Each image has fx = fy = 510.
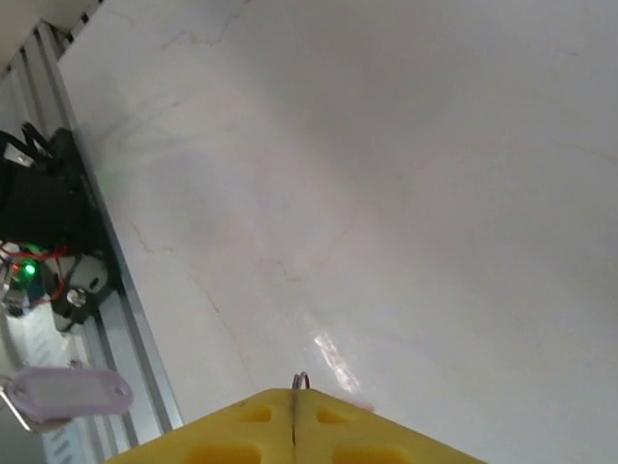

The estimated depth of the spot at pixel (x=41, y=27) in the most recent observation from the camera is 59 cm.
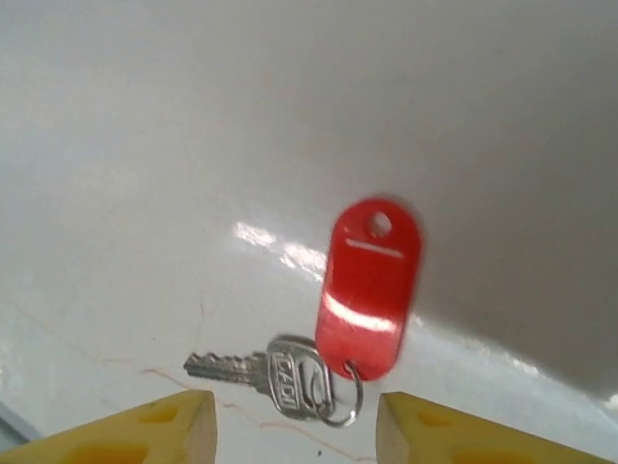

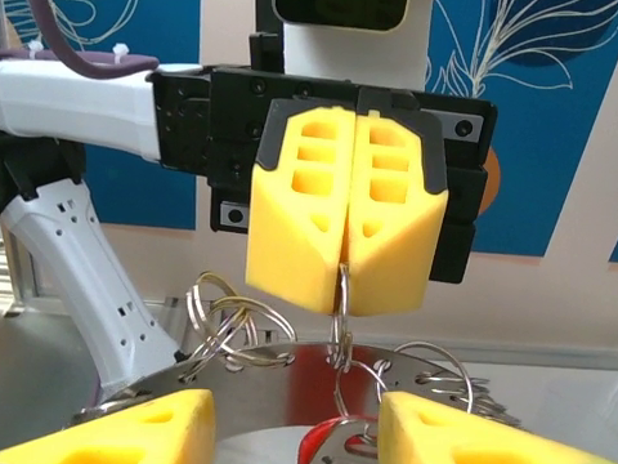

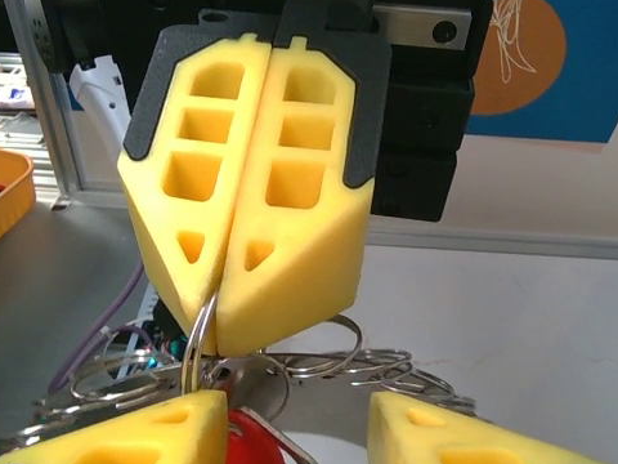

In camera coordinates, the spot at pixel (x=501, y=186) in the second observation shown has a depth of 11 cm.
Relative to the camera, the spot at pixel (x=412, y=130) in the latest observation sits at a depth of 15 cm.
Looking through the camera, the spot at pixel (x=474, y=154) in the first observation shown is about 24 cm away.
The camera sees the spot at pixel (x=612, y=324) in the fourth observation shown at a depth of 64 cm.
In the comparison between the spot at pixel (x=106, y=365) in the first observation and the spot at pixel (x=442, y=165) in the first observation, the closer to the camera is the spot at pixel (x=442, y=165) in the first observation.
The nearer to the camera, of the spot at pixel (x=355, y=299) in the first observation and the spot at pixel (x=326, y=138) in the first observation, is the spot at pixel (x=355, y=299) in the first observation.
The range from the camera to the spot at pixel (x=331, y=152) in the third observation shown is 14 cm.
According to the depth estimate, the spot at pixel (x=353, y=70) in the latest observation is 11 cm from the camera.
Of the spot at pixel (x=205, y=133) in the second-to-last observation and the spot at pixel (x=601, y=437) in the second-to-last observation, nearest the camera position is the spot at pixel (x=205, y=133) in the second-to-last observation.
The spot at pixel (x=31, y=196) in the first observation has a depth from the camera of 36 cm.
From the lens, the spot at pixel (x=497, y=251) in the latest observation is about 74 cm away.
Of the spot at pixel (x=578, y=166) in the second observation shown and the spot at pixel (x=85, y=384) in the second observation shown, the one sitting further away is the spot at pixel (x=85, y=384) in the second observation shown.
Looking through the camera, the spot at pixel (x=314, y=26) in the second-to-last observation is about 16 cm away.
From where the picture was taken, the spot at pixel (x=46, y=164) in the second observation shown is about 18 cm away.
